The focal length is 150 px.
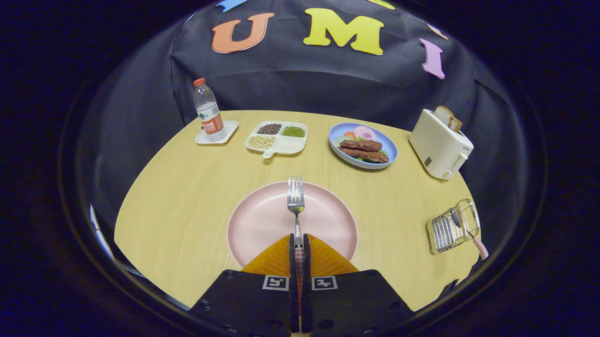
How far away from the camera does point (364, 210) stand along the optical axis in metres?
0.268

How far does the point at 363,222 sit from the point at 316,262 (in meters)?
0.190

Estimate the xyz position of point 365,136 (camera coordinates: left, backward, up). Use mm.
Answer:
(-197, -443, 132)

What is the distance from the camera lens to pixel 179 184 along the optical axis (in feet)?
0.900

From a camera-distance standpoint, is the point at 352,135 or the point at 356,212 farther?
the point at 352,135

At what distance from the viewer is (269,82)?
55.5cm

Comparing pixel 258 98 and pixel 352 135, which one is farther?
pixel 258 98

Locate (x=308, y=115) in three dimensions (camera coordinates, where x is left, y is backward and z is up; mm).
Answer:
(-16, -564, 261)

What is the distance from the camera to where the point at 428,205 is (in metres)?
0.272

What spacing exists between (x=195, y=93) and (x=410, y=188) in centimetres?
64.6

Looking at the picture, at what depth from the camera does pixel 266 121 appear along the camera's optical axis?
47.0cm

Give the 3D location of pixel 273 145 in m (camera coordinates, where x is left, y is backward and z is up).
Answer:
(0.078, -0.374, 0.077)

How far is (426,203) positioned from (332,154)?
0.982 ft

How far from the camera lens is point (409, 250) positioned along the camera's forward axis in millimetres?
191

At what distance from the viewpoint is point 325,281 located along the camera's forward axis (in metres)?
0.059

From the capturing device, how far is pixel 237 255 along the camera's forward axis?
0.566 ft

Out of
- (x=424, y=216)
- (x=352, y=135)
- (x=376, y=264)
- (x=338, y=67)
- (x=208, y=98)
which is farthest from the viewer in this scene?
(x=338, y=67)

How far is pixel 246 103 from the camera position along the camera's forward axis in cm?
63.7

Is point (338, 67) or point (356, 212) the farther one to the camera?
point (338, 67)

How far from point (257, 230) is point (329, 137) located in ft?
1.022

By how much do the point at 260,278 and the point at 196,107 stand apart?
46.1cm

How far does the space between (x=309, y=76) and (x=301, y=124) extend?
0.310 meters

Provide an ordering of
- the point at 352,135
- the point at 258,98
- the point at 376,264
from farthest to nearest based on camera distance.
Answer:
the point at 258,98 > the point at 352,135 > the point at 376,264
